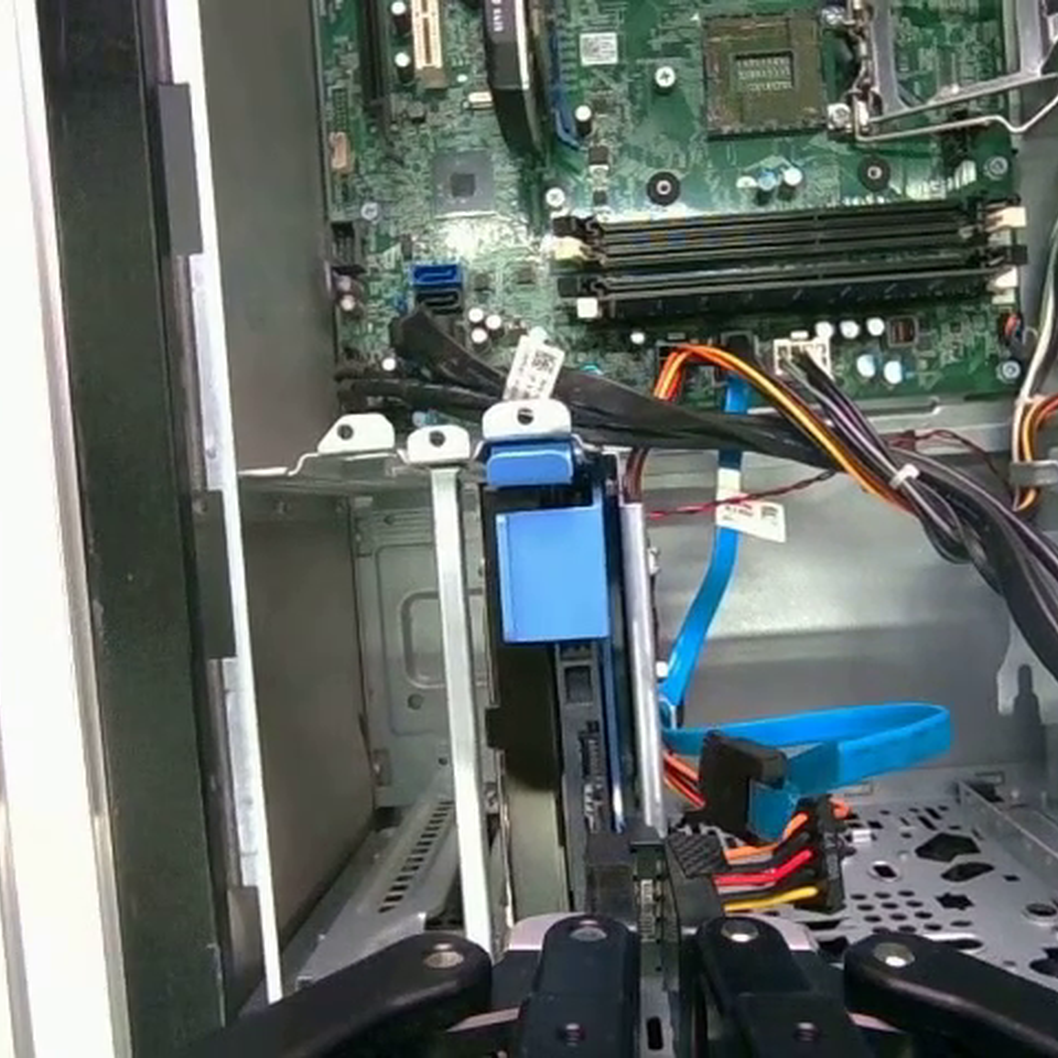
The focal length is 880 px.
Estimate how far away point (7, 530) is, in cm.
33.7
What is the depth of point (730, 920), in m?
0.118
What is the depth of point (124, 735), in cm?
16.0
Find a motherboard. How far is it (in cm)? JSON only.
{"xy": [633, 177], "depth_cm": 31.1}
